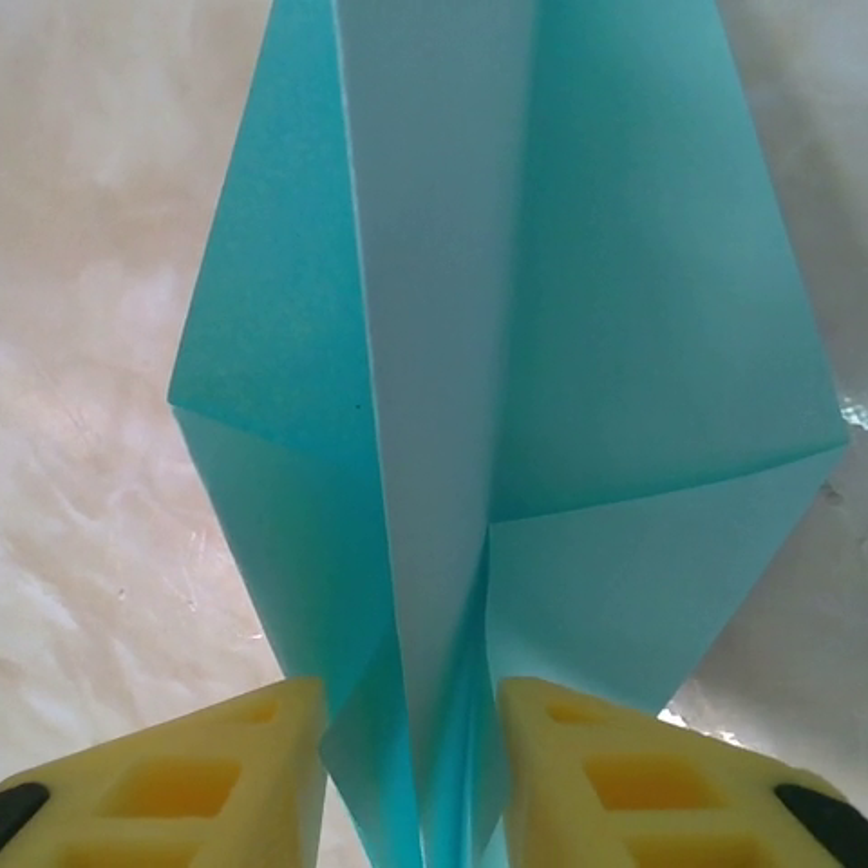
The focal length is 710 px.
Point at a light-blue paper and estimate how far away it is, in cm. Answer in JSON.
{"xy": [503, 396], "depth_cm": 10.7}
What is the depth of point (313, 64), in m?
0.111
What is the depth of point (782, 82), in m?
0.093
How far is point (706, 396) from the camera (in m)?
0.099
